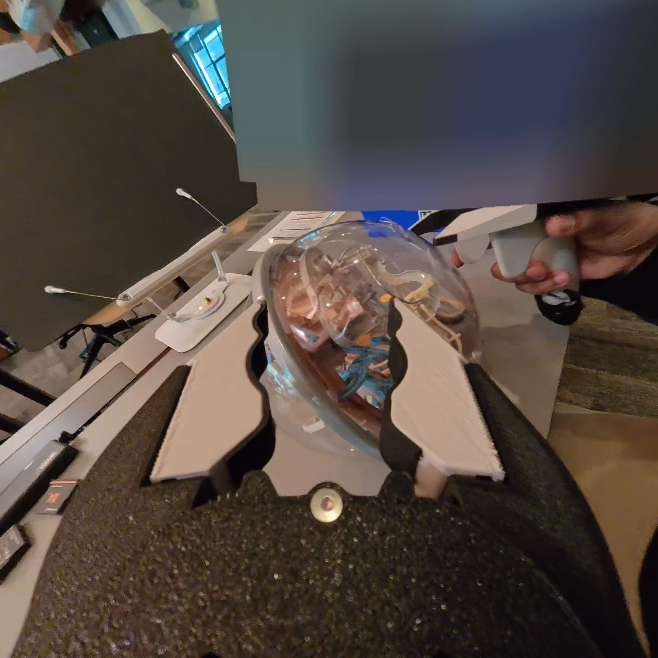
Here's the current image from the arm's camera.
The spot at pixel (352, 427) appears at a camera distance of 15.2 centimeters.
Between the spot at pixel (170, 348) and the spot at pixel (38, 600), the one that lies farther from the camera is the spot at pixel (170, 348).
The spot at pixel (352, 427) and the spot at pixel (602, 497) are 27.0 centimeters apart.
